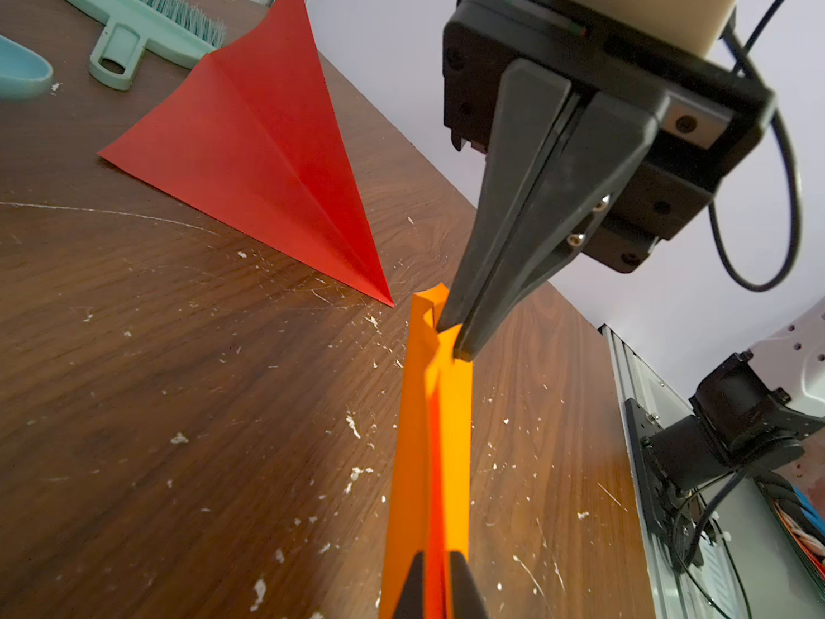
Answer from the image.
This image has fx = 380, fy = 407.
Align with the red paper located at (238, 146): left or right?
left
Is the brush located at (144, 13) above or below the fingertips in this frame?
above
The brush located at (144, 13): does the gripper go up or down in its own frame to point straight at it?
up
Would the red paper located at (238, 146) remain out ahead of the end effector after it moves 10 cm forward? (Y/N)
Y
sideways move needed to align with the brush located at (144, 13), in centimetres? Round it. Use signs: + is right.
-23
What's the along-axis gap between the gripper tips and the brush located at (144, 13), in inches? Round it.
12
